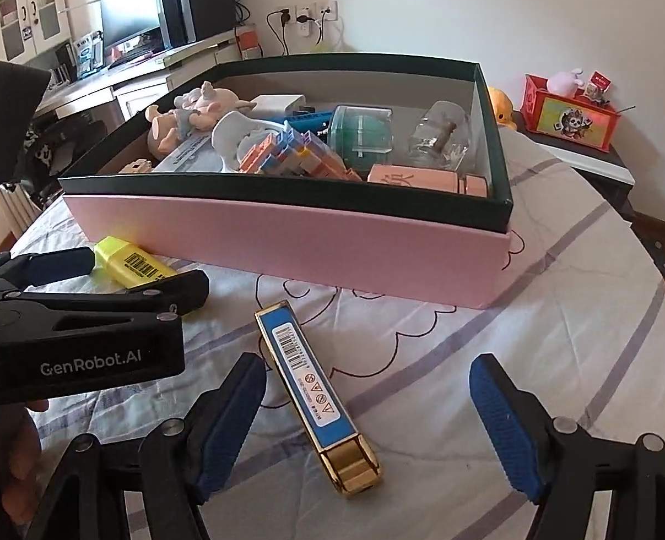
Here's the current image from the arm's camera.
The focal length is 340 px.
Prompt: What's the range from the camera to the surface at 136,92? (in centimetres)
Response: Approx. 90.9 centimetres.

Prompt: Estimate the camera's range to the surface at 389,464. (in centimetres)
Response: Approx. 10.4 centimetres.

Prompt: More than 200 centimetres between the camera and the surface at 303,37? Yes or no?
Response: No.

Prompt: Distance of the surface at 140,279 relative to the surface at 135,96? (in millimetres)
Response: Approx. 1134 millimetres.

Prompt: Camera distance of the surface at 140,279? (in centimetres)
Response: Approx. 16.7 centimetres.

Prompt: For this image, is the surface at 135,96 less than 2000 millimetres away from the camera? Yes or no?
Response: Yes.

